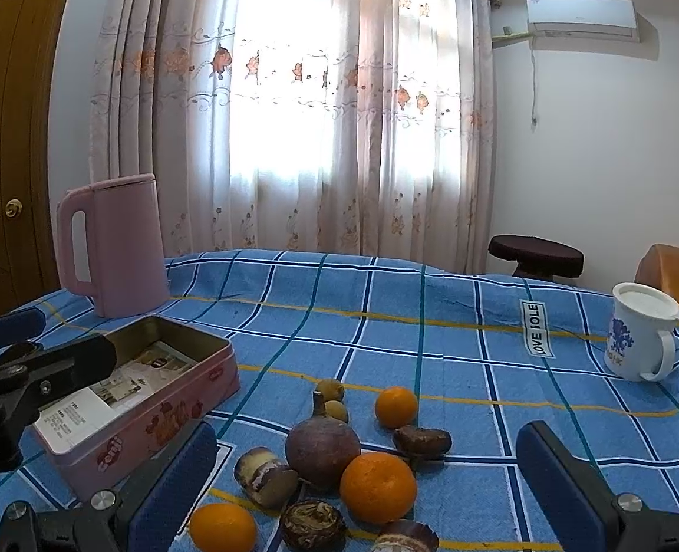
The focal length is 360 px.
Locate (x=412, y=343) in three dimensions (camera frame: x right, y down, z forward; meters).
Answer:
(0.086, 0.079, 0.418)

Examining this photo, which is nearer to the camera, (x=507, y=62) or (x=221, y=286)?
(x=221, y=286)

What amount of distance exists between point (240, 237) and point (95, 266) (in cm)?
84.2

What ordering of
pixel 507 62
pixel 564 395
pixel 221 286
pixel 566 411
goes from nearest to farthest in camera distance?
pixel 566 411, pixel 564 395, pixel 221 286, pixel 507 62

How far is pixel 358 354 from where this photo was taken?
0.394 m

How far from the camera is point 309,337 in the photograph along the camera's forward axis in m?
0.436

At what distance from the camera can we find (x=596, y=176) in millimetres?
1895

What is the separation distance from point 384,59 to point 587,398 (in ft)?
5.555

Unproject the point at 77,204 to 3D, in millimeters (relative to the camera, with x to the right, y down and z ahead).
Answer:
(-387, -117, 426)

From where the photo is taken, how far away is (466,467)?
22.6 centimetres

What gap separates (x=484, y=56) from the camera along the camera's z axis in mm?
2039

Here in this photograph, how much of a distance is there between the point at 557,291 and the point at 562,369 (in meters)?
0.138

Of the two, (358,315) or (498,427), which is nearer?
(498,427)

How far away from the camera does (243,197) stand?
128.5cm

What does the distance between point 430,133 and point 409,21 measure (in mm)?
684

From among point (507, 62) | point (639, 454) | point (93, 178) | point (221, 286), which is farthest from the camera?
point (507, 62)

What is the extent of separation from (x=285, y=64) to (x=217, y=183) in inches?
21.63

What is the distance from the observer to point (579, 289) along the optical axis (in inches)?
17.71

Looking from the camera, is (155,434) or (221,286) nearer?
(155,434)

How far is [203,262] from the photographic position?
0.607 meters

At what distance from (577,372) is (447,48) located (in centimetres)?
216.6

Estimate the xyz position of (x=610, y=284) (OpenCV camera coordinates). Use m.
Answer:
(1.796, 0.003, 1.918)

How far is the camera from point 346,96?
1.424 metres
